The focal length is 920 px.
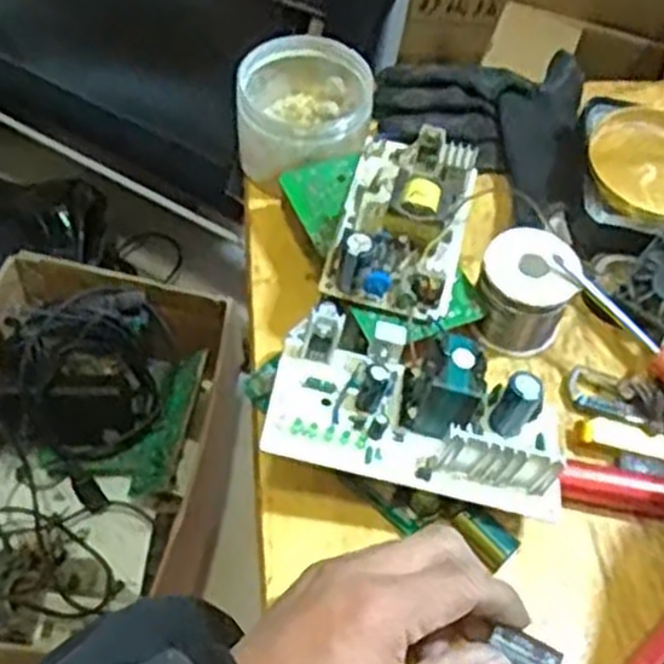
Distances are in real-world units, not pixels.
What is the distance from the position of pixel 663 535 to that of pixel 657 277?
0.473 ft

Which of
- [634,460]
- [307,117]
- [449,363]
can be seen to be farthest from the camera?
[307,117]

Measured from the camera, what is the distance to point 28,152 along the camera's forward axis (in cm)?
121.5

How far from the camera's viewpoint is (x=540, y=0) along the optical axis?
3.929 feet

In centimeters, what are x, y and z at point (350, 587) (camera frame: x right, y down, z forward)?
(0.7, 10.4, 37.4)

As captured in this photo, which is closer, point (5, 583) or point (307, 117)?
point (307, 117)

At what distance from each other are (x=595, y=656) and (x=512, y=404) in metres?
0.123

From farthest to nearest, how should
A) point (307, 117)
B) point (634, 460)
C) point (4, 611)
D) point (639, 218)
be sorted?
point (4, 611) > point (307, 117) > point (639, 218) > point (634, 460)

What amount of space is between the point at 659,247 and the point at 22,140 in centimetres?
91.8

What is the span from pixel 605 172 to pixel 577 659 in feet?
0.947

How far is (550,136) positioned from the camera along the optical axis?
600 mm

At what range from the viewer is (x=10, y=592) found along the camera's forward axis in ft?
2.974

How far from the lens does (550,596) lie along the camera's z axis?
1.463 ft

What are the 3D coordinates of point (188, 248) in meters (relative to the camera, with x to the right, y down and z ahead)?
(-0.194, -0.113, 1.235)

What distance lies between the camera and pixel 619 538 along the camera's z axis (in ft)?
1.521

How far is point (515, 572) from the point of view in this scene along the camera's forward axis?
0.452 m

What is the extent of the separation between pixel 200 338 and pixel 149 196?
27.6 cm

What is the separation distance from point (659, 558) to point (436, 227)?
0.671ft

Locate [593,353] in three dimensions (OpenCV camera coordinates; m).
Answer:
(0.151, 0.013, 0.530)

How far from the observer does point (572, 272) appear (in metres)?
0.495

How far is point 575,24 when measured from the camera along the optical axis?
117.6 centimetres

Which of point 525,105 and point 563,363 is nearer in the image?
point 563,363

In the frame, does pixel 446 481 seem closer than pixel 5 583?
Yes
